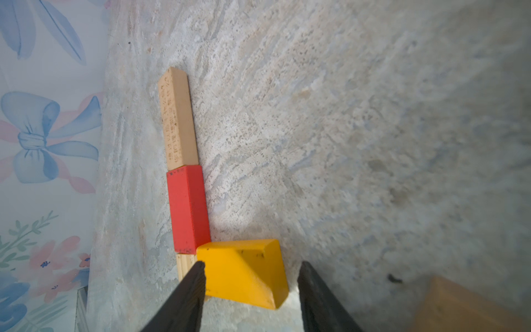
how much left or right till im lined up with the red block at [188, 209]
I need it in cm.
Probably 4.8 cm to the left.
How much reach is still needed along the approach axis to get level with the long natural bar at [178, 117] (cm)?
7.9 cm from the fingertips.
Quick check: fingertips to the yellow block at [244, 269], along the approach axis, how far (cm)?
Something like 0.5 cm.
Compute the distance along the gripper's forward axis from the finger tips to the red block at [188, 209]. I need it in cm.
Close to 4.3 cm.
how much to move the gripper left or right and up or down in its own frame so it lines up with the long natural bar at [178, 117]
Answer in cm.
Shift 5.9 cm to the left and 5.5 cm up.
